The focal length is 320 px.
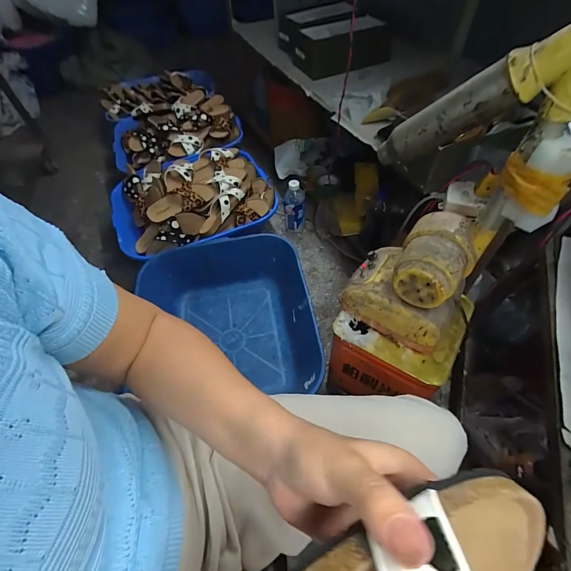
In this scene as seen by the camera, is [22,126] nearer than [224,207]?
No

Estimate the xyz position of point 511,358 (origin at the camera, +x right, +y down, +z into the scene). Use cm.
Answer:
(57.7, 18.6, 81.4)

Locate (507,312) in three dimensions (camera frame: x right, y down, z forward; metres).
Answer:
(0.720, 0.089, 1.036)

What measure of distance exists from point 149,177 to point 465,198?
3.778 feet

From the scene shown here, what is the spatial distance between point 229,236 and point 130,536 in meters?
0.936

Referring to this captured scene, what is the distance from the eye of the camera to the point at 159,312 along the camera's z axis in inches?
13.61

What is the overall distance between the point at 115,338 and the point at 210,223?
89.7 centimetres

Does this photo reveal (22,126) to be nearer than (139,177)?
No

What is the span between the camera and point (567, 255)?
0.567 meters

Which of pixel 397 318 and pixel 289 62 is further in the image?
pixel 289 62

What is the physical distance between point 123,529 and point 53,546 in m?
0.104

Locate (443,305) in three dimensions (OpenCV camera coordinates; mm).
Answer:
(294, 37, 594)

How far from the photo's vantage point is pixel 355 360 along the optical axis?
70.0 cm

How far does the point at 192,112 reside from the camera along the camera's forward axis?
1.567m

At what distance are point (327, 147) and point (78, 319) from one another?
4.584ft

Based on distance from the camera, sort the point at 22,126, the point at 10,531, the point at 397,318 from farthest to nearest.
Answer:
the point at 22,126 > the point at 397,318 > the point at 10,531

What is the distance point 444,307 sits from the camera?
597 millimetres

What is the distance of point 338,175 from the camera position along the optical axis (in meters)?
1.295

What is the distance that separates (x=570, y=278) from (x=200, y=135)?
4.869 ft

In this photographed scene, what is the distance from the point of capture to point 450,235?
542 mm

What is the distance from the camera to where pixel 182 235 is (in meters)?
1.105

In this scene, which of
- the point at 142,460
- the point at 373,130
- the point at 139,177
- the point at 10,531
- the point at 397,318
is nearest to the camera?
the point at 10,531

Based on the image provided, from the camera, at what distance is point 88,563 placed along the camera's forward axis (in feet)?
0.645
